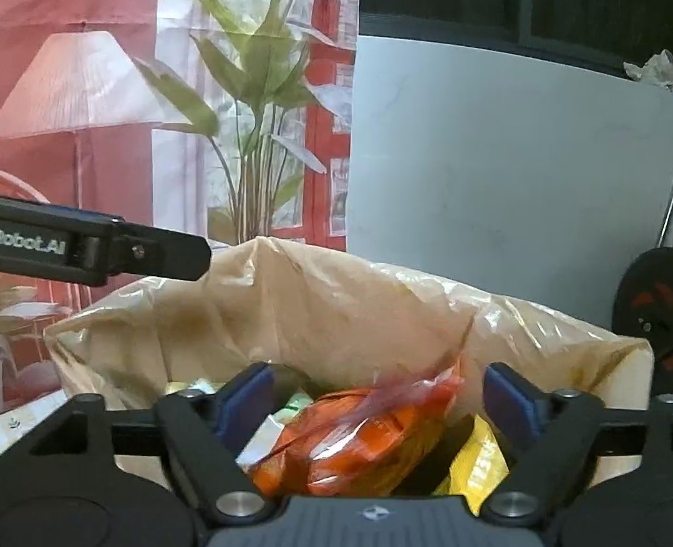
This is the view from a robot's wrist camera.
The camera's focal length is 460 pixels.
How far is pixel column 220, row 482 from me, looking through this camera? Answer in a sentence. Answer: It's 2.5 inches away.
what depth is pixel column 117, row 299 at
Answer in a sentence. Answer: It's about 11.2 inches away.
Which one is less deep in the scene, pixel column 255, row 172 or pixel column 432, row 347? Answer in a sentence. Answer: Pixel column 432, row 347 is nearer the lens.
Let me know the depth of pixel column 1, row 426. Answer in a sentence. Answer: I'd estimate 17.0 inches.
does pixel column 644, row 128 exceed 20 inches in distance from the camera
Write 1 for yes and 0 for no. Answer: 1
What's the range from the camera to pixel column 186, row 337? Tell me briefly. Answer: Roughly 12.9 inches.
